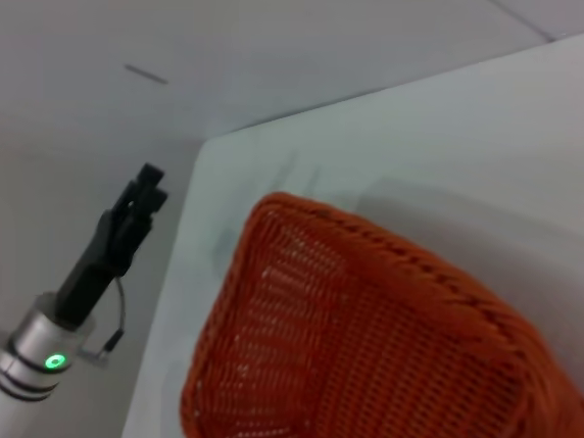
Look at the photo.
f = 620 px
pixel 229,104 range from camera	63 centimetres
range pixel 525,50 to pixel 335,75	15 centimetres
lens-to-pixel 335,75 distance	50 centimetres
